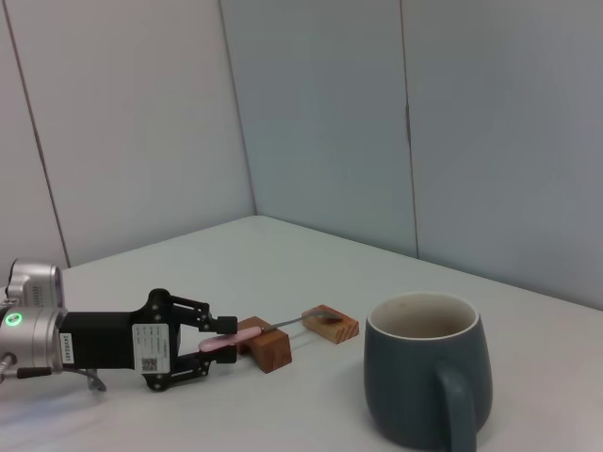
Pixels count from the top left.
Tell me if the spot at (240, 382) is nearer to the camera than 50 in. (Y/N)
Y
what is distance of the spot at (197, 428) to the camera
about 18.1 in
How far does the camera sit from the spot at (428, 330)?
about 17.5 in
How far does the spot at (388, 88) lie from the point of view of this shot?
about 28.5 in
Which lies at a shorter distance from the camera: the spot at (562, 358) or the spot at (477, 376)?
the spot at (477, 376)
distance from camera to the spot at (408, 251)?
about 30.7 in
